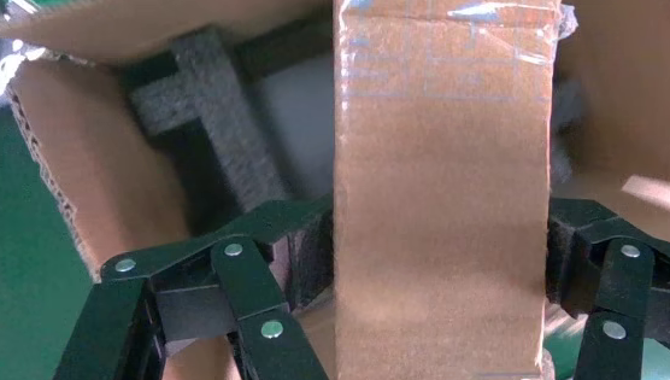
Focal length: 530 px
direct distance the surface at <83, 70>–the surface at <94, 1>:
11.0 centimetres
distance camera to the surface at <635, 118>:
40.2 centimetres
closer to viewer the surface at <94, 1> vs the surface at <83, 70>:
The surface at <94, 1>
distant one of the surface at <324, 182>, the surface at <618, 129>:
The surface at <324, 182>
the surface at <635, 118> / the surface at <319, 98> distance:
27.7 centimetres
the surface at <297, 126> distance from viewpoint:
49.5 centimetres
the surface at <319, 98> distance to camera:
49.3 centimetres
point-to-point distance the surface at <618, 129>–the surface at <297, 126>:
28.9 centimetres
